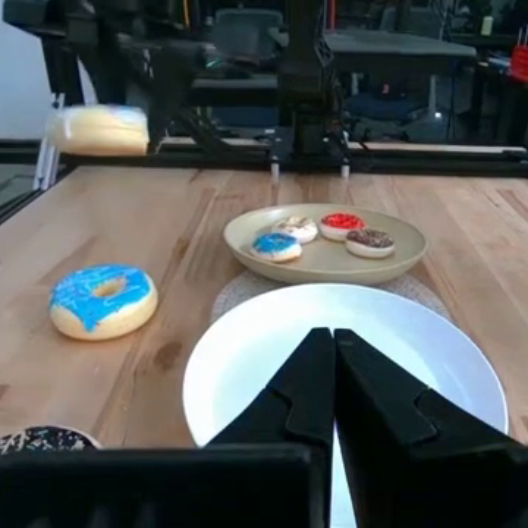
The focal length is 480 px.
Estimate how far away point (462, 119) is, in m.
3.17
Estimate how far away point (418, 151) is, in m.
0.80
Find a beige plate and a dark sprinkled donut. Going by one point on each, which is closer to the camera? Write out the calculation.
Beige plate: pixel (333, 257), depth ≈ 47.6 cm
Dark sprinkled donut: pixel (46, 437), depth ≈ 24.7 cm
Comparison: 24.7 < 47.6
Closer to the camera: dark sprinkled donut
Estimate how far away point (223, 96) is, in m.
1.15
